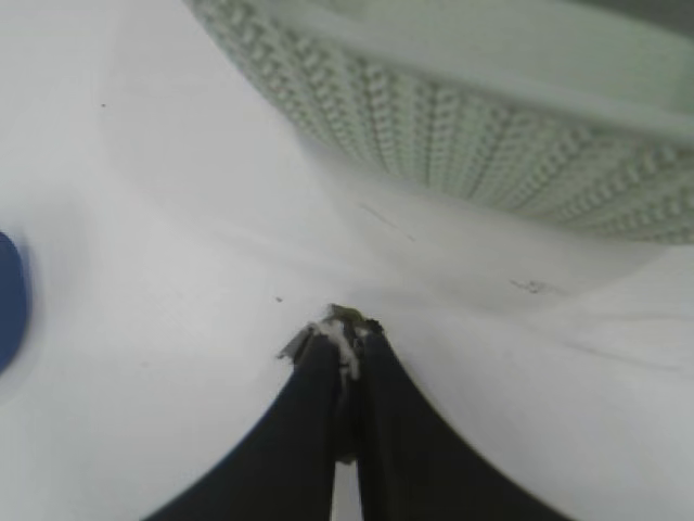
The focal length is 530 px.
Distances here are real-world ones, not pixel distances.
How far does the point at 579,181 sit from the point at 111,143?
0.419 feet

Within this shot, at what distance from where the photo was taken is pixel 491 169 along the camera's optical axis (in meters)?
0.09

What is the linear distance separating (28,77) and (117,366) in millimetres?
93

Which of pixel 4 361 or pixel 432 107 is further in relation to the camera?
pixel 4 361

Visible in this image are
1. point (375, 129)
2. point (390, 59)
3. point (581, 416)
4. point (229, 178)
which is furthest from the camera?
point (229, 178)

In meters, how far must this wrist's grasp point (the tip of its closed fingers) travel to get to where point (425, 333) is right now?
0.02

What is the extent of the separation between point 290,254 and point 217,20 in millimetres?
71

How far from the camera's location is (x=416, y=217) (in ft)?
0.46

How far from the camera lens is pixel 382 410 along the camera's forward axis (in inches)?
3.37

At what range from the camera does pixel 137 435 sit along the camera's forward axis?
13.3cm

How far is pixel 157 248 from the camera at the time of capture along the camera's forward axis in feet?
0.48

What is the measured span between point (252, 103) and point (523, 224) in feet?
0.27

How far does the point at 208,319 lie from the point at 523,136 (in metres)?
0.10

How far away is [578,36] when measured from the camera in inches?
5.88

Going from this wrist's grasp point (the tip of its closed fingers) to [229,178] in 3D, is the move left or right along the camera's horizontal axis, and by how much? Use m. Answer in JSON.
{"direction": "left", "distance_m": 0.032}

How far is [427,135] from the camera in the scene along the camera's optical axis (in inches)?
3.41

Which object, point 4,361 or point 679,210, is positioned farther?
point 4,361

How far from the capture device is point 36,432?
13.5cm

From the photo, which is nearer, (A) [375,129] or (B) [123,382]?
(A) [375,129]

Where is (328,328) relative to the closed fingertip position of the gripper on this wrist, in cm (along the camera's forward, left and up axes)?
(0.7, 0.4, 0.4)

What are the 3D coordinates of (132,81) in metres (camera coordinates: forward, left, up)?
(0.159, 0.064, 0.047)

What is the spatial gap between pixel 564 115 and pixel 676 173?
0.02 m

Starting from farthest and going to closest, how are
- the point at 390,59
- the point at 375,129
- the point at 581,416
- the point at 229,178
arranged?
the point at 229,178, the point at 581,416, the point at 375,129, the point at 390,59

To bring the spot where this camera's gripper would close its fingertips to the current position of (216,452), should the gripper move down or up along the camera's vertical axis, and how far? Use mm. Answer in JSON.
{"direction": "down", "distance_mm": 26}

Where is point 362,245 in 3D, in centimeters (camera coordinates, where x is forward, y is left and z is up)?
(14.1, -0.4, -0.2)

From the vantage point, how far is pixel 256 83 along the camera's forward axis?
104 millimetres

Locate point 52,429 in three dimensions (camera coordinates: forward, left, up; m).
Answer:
(0.135, 0.074, -0.048)
